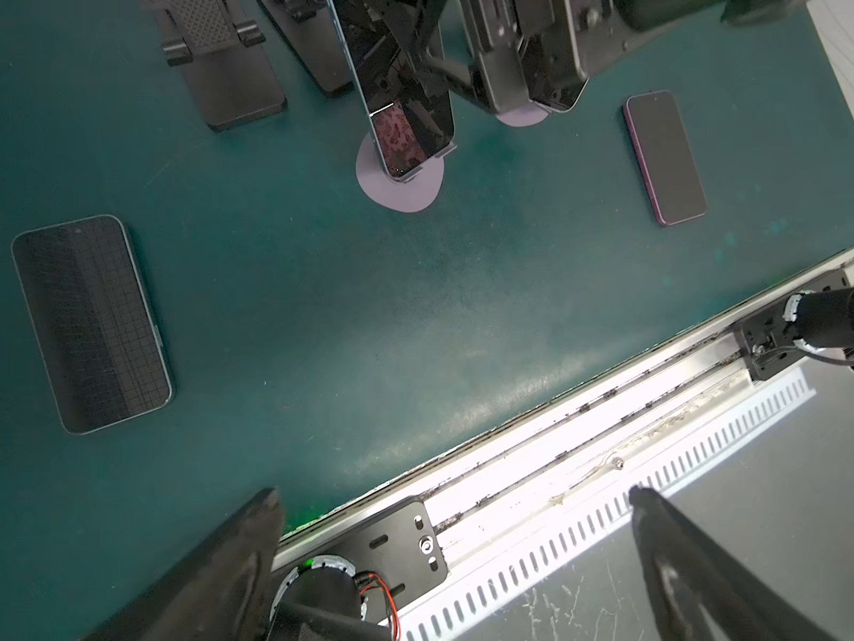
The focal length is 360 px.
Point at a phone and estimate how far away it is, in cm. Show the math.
Location: (651, 116)
Opposite edges: (646, 94), (684, 220)
Size in the image = √((684 − 646)² + (220 − 94)²) = 132 px
Real size ≈ 14.6 cm
Distance from the camera = focal length × real size ÷ size in the image = 360 × 14.6 ÷ 132 = 39.8 cm
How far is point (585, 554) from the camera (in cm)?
34.5
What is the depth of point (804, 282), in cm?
45.8
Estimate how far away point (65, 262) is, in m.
0.270
